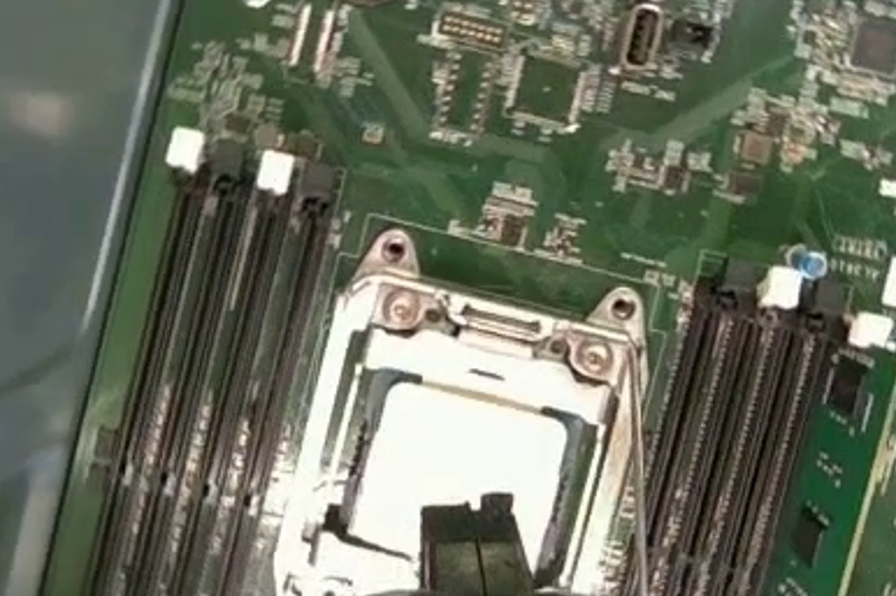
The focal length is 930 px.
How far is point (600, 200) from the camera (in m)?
0.218
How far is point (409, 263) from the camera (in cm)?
21.8
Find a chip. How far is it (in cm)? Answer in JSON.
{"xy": [878, 40], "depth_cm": 21.7}
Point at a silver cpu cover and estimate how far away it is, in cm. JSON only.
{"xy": [456, 395], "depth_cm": 21.1}
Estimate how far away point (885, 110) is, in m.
0.217
